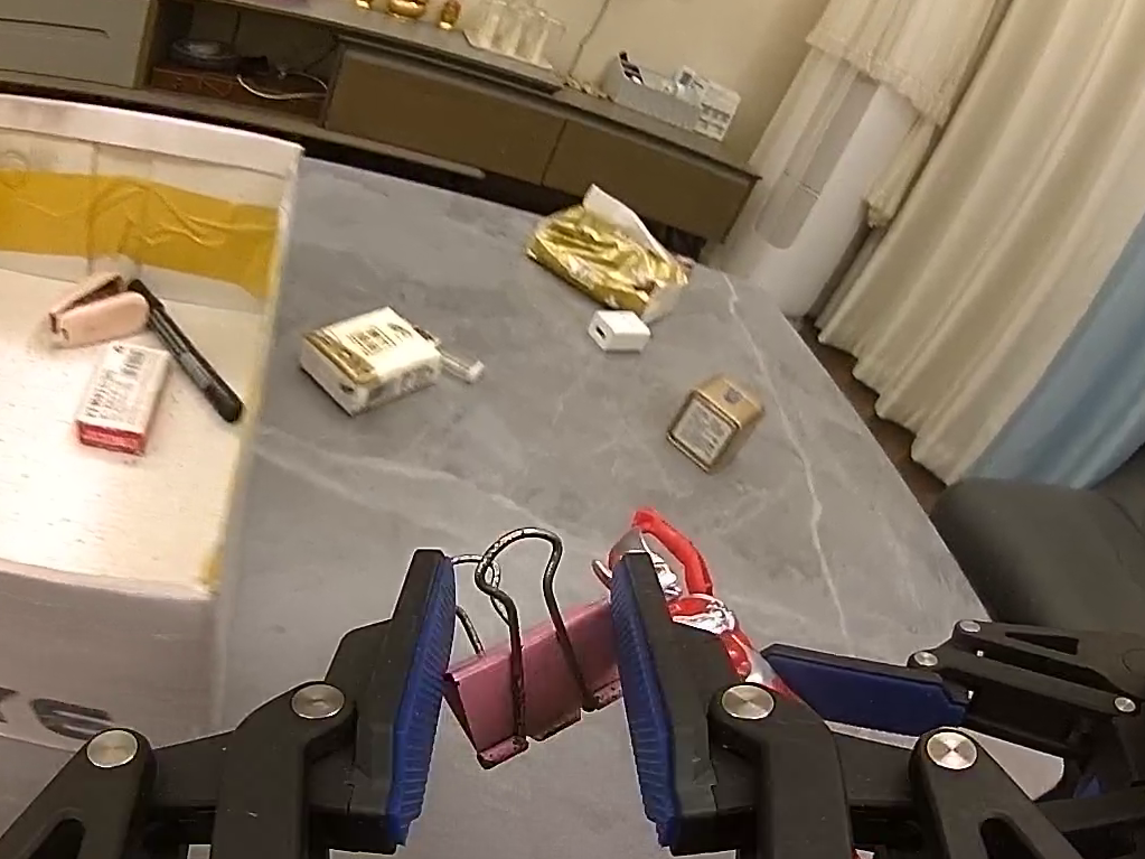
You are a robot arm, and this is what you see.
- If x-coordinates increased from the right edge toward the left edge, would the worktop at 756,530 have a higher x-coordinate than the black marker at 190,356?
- No.
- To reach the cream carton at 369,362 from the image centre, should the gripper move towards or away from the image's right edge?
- Away from.
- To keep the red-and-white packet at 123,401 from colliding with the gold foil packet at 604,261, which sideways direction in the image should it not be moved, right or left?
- Right.
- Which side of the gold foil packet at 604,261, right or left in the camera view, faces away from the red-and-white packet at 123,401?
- Right.
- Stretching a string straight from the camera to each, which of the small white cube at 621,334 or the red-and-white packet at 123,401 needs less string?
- The red-and-white packet.
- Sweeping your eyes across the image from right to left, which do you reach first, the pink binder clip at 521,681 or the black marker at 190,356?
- The pink binder clip.
